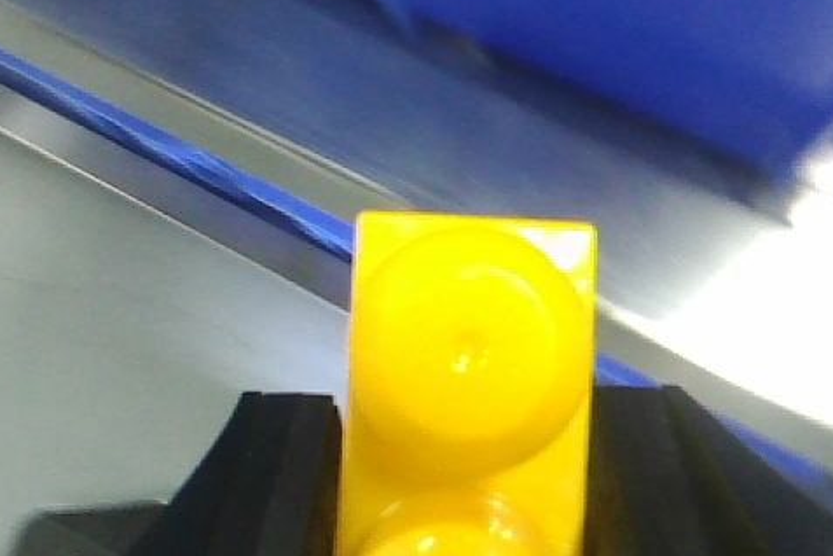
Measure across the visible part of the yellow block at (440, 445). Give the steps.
Real size ≈ 2.8 cm
Edges: (346, 441), (585, 453)
Apparent size = sqrt((585 - 346)^2 + (453 - 441)^2) = 239 px
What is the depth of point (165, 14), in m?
0.234
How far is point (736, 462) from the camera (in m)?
0.093
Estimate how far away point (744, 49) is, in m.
0.173
